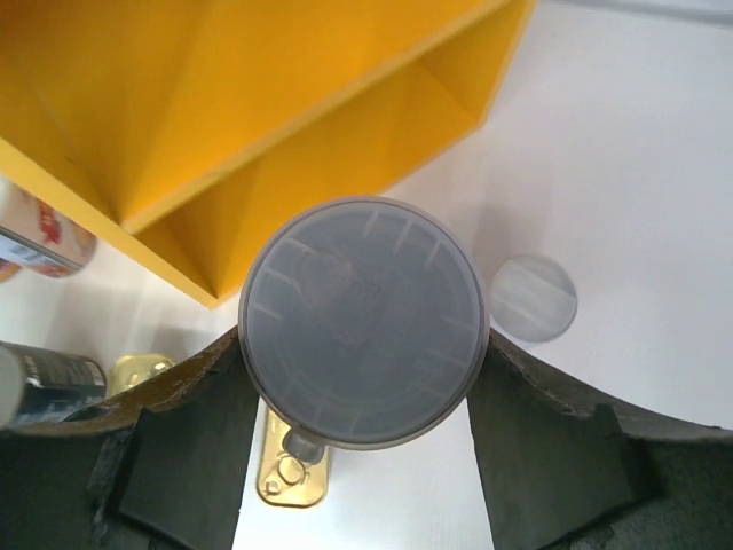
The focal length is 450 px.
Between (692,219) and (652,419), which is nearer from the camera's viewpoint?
(652,419)

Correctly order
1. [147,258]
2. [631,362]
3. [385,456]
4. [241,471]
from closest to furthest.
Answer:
[241,471], [147,258], [385,456], [631,362]

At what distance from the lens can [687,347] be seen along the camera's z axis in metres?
0.426

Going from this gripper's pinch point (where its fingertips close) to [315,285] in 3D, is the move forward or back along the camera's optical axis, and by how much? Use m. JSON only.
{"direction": "back", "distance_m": 0.034}

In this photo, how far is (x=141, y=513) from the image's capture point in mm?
67

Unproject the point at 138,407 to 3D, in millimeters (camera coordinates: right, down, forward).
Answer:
(-40, 23, 77)

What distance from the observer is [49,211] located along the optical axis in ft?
1.235

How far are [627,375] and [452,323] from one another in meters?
0.384

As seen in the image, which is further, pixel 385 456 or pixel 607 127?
pixel 607 127

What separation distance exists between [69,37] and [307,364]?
299mm

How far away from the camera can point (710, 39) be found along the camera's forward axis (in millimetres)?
533

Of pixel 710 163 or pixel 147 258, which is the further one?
pixel 710 163

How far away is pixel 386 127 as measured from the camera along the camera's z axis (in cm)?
47.7

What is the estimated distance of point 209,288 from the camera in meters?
0.414

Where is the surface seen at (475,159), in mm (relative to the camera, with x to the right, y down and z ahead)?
(113, -123, 480)

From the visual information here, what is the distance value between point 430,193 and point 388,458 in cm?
26.3

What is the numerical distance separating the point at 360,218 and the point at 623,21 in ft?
1.967

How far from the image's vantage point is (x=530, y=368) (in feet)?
0.323

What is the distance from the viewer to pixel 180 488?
78 millimetres

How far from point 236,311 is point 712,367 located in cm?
45.8

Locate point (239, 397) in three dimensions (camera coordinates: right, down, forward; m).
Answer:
(-0.033, 0.031, 0.113)

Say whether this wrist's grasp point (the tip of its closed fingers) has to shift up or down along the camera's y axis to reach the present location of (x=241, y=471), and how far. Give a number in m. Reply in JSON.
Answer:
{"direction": "down", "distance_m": 0.034}

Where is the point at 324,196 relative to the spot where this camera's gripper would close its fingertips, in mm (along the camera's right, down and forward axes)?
(-44, -96, 302)

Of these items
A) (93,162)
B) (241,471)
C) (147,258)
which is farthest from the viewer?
(147,258)

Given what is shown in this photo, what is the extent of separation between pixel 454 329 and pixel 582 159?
44.4 cm

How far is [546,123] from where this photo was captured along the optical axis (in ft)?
1.621

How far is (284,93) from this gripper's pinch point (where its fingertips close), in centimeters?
18.5
